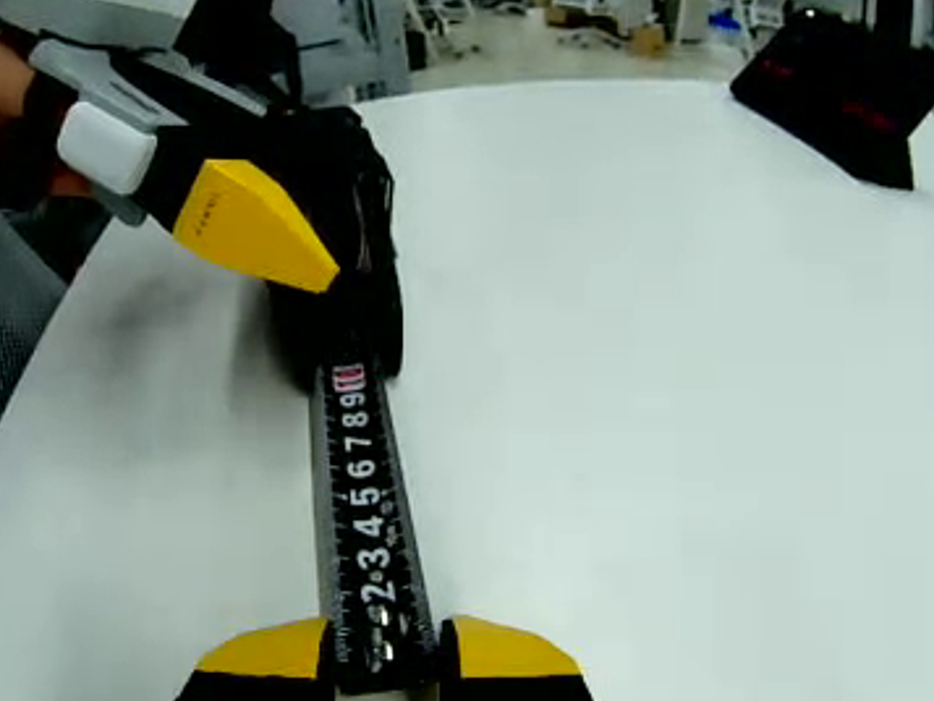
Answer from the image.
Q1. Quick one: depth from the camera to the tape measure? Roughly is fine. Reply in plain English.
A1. The range from the camera to the tape measure is 0.12 m.

